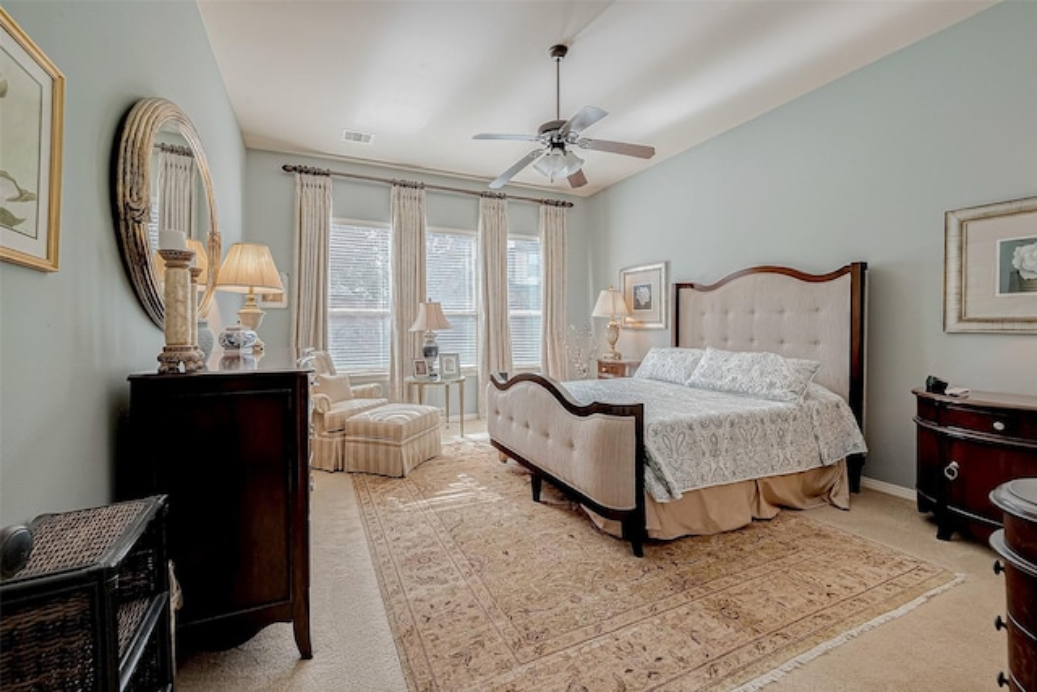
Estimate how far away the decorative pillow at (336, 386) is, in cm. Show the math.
Edge pixels: (313, 388), (351, 388)
Actual span ≈ 36.0 cm
Span in the image = 351 − 313 = 38 px
Focal length ≈ 460 px
Depth = focal length × actual span / span in the image = 460 × 36.0 / 38 = 435.8 cm
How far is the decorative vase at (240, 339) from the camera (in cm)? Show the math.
Edge pixels: (218, 338), (258, 338)
Actual span ≈ 18.2 cm
Span in the image = 258 − 218 = 40 px
Depth = focal length × actual span / span in the image = 460 × 18.2 / 40 = 209.3 cm
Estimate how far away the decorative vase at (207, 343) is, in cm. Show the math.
Edge pixels: (205, 320), (206, 362)
Actual span ≈ 19.0 cm
Span in the image = √((206 − 205)² + (362 − 320)²) = 42 px
Depth = focal length × actual span / span in the image = 460 × 19.0 / 42 = 208.1 cm
